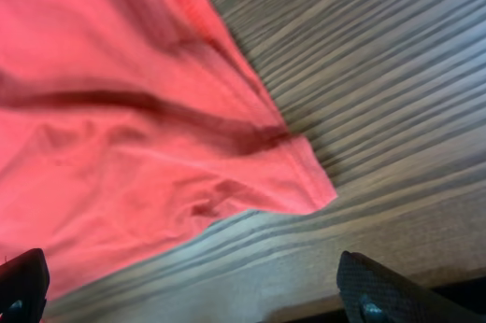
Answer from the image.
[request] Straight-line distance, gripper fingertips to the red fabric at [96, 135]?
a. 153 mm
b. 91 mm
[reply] a. 153 mm
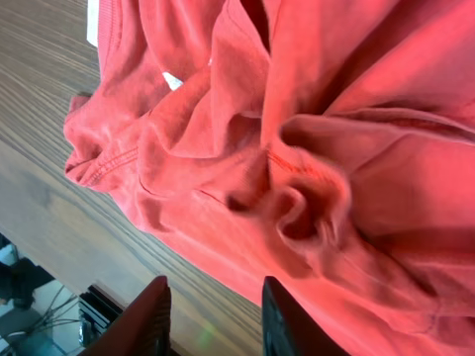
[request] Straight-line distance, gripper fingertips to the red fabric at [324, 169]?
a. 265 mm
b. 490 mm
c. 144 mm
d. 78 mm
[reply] d. 78 mm
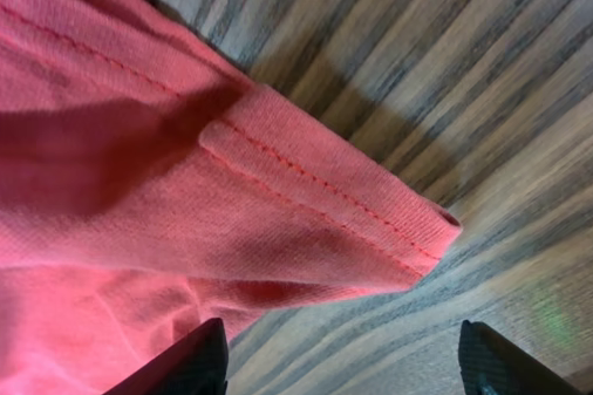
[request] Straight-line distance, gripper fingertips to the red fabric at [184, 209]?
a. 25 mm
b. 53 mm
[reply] b. 53 mm
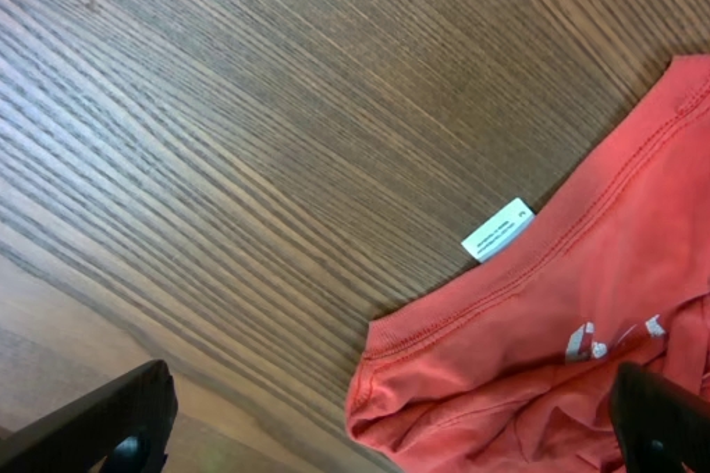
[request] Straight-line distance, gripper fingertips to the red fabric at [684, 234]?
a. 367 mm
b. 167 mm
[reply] b. 167 mm
